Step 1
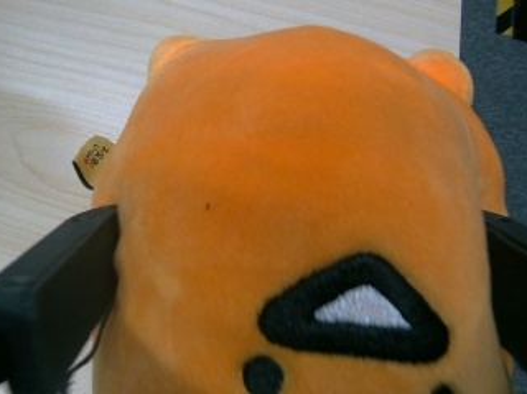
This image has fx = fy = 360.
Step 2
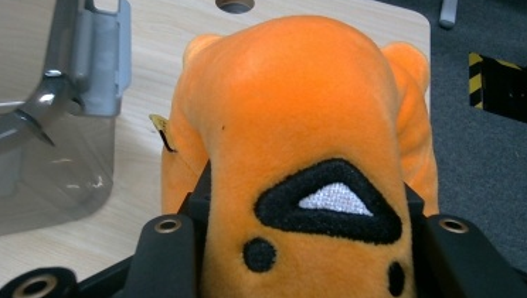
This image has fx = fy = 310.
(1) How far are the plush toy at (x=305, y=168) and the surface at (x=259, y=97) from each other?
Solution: 20mm
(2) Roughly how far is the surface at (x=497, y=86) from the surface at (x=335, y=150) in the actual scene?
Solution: 1588mm
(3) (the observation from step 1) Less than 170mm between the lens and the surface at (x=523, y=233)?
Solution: yes
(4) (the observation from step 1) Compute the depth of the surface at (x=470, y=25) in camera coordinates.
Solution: 1115mm
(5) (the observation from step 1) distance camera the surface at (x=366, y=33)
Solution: 212mm
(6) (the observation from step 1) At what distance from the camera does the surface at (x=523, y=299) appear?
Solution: 69mm
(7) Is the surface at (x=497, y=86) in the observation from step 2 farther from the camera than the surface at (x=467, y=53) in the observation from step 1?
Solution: yes
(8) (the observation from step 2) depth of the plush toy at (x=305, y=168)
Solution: 66mm
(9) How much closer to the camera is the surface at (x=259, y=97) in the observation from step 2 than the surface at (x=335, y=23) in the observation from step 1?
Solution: 140mm
